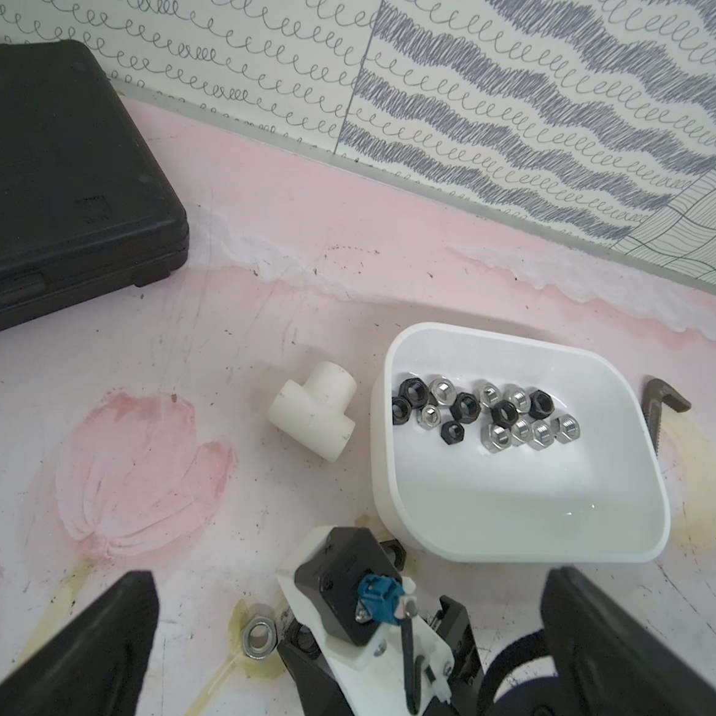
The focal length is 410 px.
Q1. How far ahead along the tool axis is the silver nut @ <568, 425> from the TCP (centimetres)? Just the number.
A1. 27.1

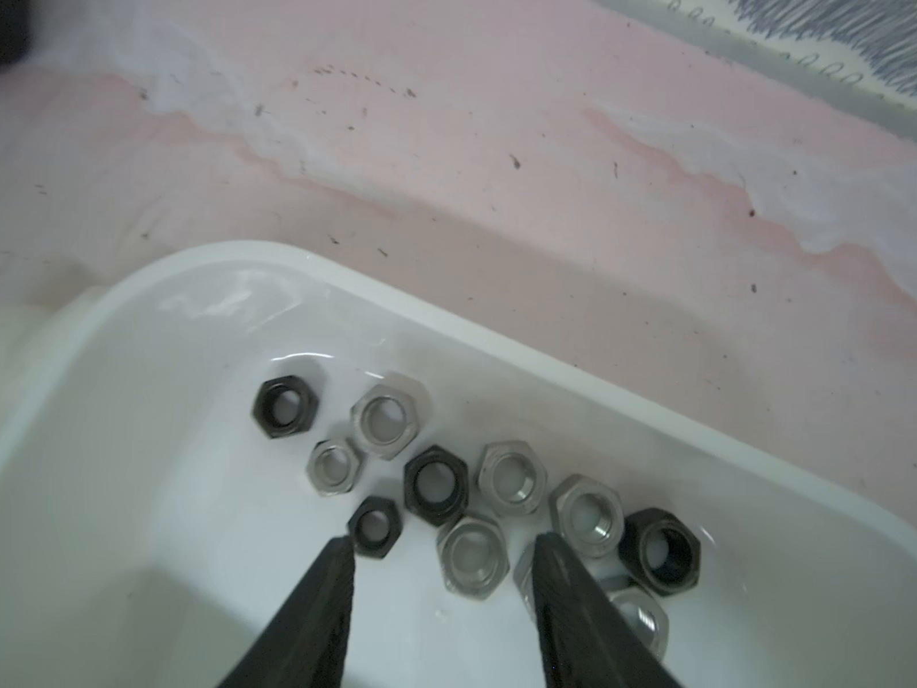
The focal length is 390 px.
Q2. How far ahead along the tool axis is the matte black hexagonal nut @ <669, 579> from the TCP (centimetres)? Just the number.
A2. 2.5

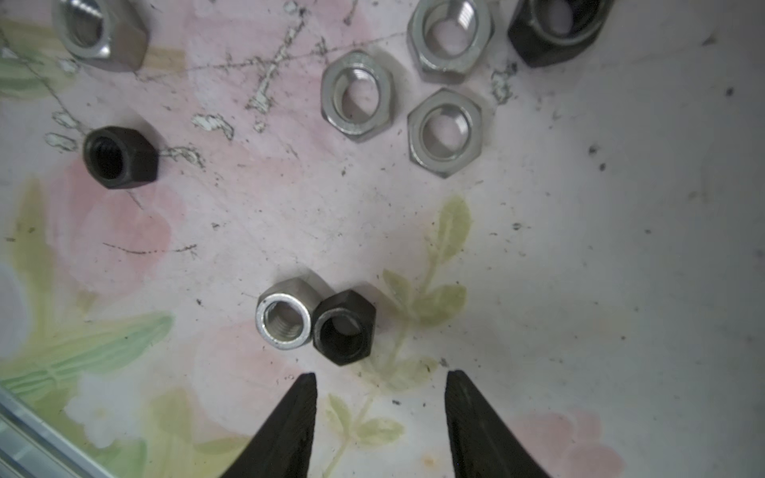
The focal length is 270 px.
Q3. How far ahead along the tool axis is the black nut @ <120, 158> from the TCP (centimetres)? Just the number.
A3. 4.5

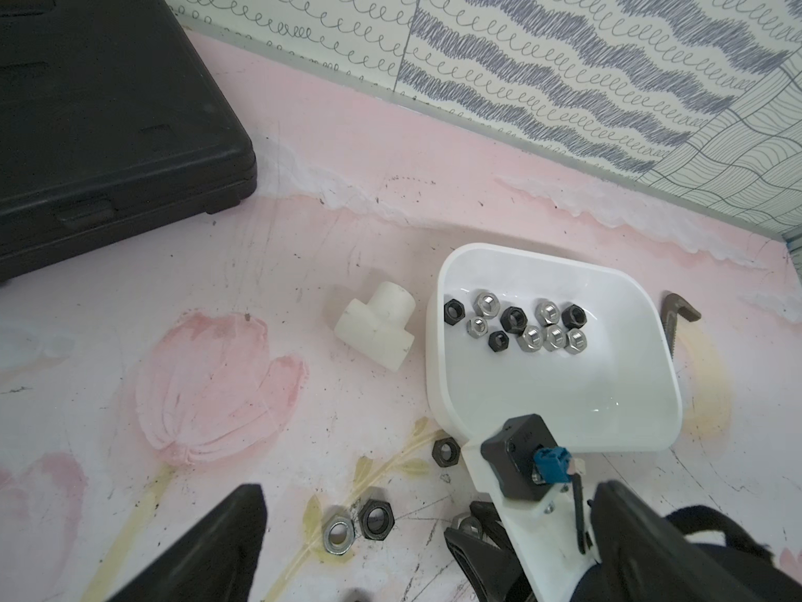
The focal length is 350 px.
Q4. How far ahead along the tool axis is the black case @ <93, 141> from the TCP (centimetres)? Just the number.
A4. 19.9

